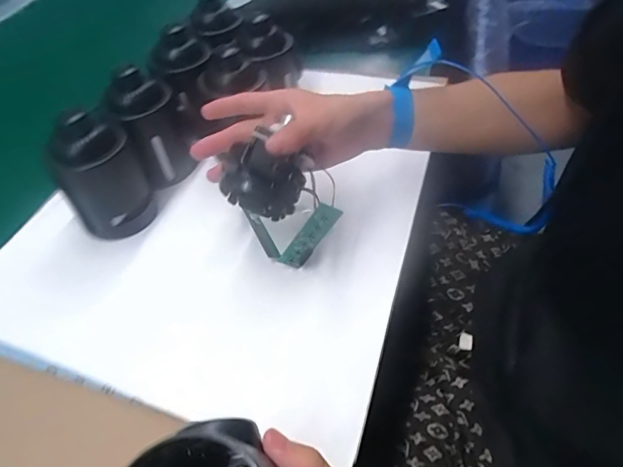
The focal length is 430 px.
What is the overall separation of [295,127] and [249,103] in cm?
6.8

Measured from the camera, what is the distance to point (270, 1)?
0.714 m

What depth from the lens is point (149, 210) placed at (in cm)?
47.5

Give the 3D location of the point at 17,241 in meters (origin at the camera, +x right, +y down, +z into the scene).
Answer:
(-0.302, 0.008, 0.446)

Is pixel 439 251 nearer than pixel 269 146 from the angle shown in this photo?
No

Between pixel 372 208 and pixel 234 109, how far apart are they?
16.9cm

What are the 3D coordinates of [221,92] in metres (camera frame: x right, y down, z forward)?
(-0.093, -0.146, 0.447)

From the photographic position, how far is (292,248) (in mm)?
384

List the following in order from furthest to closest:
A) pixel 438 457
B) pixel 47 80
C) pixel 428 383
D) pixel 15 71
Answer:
pixel 47 80 → pixel 15 71 → pixel 428 383 → pixel 438 457

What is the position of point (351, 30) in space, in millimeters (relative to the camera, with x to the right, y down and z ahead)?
(67, -341, 727)

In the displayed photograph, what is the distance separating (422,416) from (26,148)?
1.031 metres

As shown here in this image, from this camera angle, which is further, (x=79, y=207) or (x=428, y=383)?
(x=428, y=383)

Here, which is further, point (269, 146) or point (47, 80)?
point (47, 80)

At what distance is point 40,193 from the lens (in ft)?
3.538

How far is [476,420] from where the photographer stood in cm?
39.8

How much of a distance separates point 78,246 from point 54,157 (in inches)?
4.26

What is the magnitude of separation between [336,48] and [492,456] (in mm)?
599

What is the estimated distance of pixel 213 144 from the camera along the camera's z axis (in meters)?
0.392

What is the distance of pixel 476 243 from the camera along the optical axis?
1.594ft

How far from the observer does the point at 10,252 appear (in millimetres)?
437

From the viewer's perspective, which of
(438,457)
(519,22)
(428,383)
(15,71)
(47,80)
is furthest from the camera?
(519,22)

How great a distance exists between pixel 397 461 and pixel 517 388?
12.9 cm

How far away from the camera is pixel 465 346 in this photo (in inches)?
17.59
